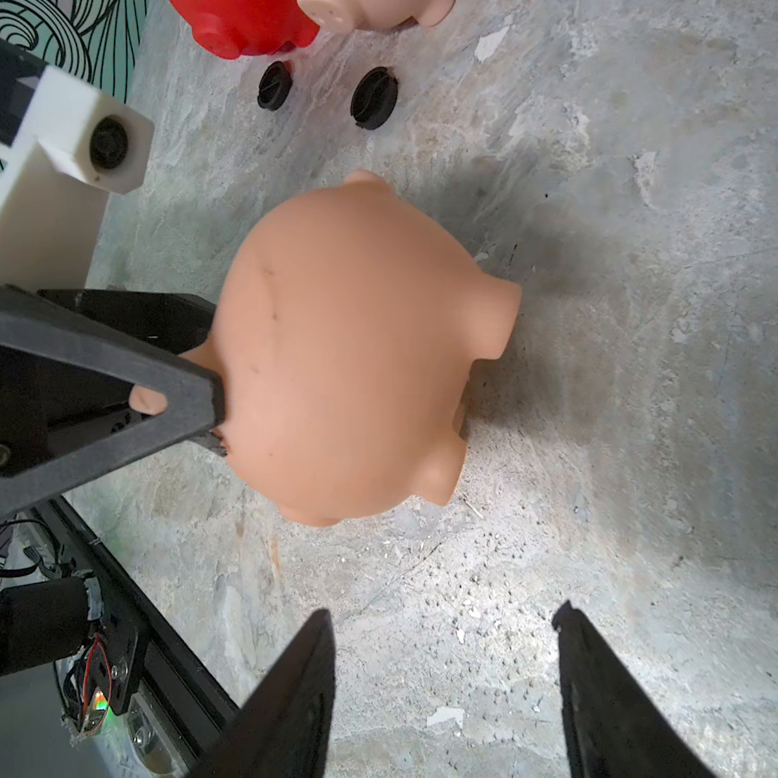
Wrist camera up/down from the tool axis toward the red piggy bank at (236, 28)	up
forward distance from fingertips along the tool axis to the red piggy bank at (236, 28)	0.303 m
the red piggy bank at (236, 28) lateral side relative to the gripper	left
